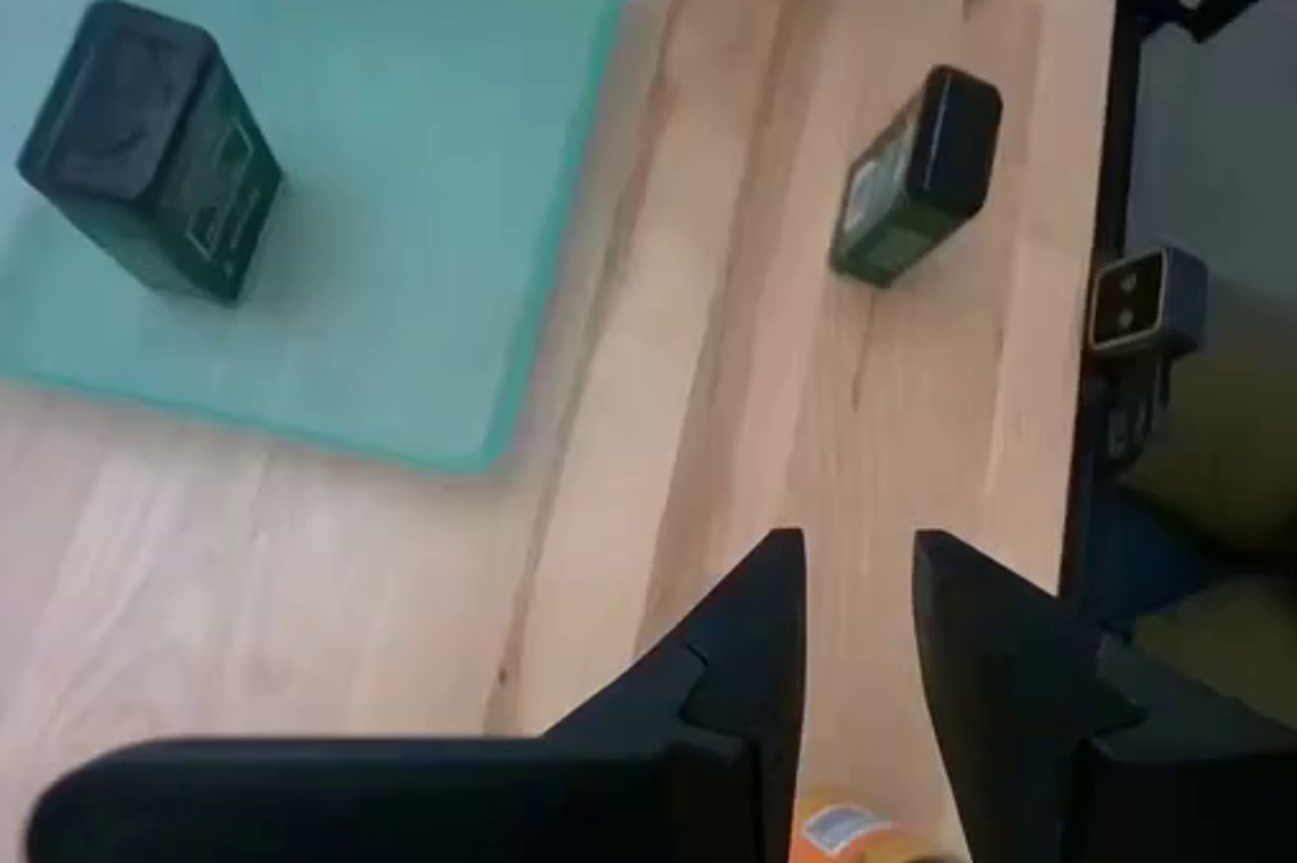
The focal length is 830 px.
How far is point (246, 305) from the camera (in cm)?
29.4
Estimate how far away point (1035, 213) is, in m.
0.414
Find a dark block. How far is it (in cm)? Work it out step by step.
Pixel: (917, 139)
Opposite edges: (843, 274), (998, 90)
Size in pixels = sqrt((998 - 843)^2 + (274 - 90)^2) = 241 px
Real size: about 9.6 cm
Depth = focal length * real size / size in pixels = 830 * 9.6 / 241 = 33.1 cm
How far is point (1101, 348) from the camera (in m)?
0.388
